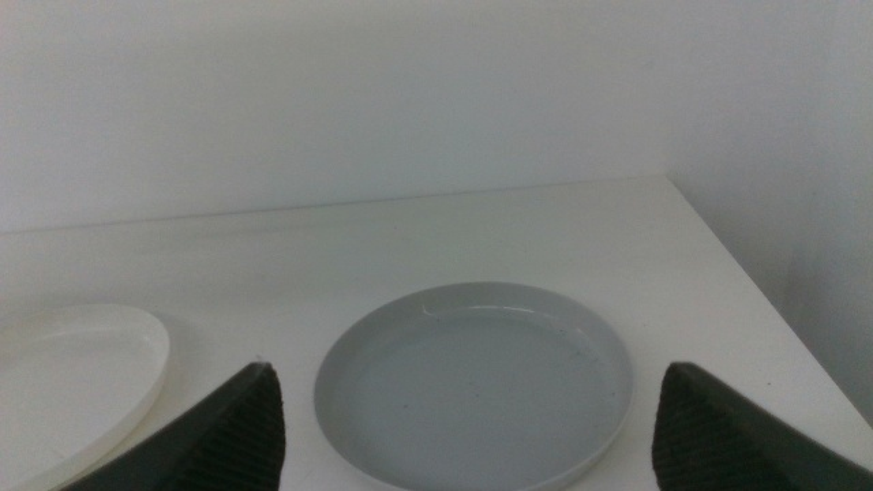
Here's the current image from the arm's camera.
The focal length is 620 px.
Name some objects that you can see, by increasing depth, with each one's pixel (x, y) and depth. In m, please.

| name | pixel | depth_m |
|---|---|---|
| white plate | [484, 386] | 0.373 |
| white plate | [75, 382] | 0.411 |

